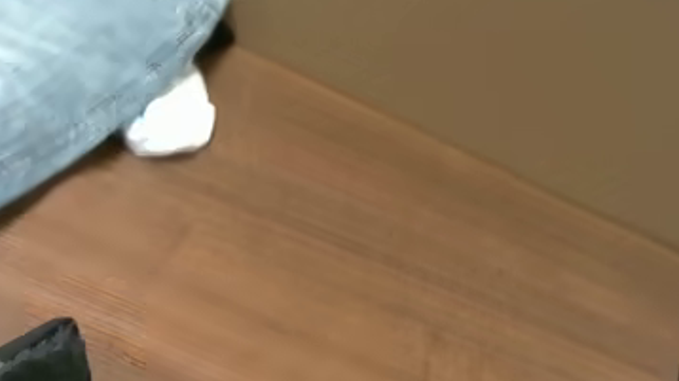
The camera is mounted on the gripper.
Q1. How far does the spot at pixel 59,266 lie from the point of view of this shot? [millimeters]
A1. Depth: 324 mm.

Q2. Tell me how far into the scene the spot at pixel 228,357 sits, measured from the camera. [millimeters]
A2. Its depth is about 322 mm.

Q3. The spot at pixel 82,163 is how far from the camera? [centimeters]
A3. Maybe 39.0 cm.

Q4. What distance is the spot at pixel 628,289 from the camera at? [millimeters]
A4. 552 mm, roughly.

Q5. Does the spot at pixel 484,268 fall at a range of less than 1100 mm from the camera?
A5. yep

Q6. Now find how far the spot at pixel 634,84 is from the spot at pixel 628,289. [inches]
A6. I'd say 7.6 in.

